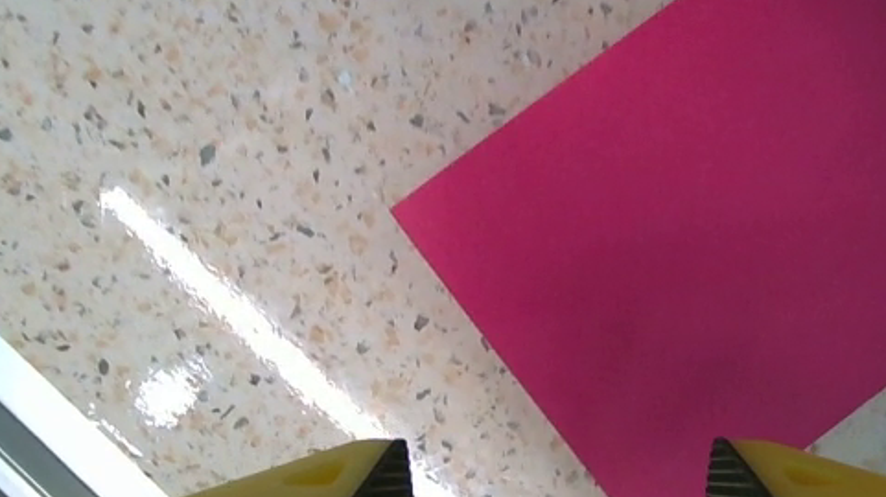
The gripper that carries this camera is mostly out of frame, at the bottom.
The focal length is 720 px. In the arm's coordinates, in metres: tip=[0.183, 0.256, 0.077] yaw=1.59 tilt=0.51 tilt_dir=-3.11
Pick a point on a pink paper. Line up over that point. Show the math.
Pink paper: pixel (717, 238)
Where the gripper would land: (561, 378)
Gap right in the image: about 0.036 m
Gap up in the image: about 0.031 m
Image right, in the arm's axes = (cos(yaw), sin(yaw)) = (cos(1.59), sin(1.59)) = (-0.019, 1.000)
Image up, in the arm's axes = (-sin(yaw), cos(yaw)) = (-1.000, -0.019)
Move = gap right * image right + gap up * image up = 0.036 * (-0.019, 1.000) + 0.031 * (-1.000, -0.019) = (-0.032, 0.035) m
New position = tip + move = (0.183, 0.256) + (-0.032, 0.035) = (0.151, 0.291) m
Length of the move = sqrt((-0.032)^2 + 0.035^2) = 0.047 m
Already lined up (within 0.02 m)? 0.047 >= 0.02, so no
